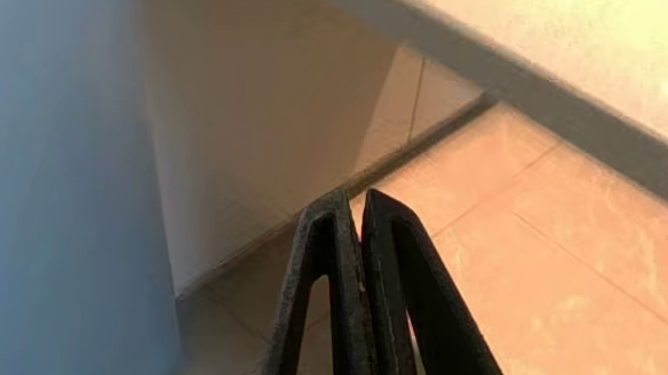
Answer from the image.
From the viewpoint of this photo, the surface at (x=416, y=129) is 5.1 feet away.
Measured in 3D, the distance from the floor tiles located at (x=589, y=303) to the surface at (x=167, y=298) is 2.6 feet.
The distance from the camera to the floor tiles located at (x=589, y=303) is 4.6 feet.
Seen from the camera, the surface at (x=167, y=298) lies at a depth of 3.6 feet.
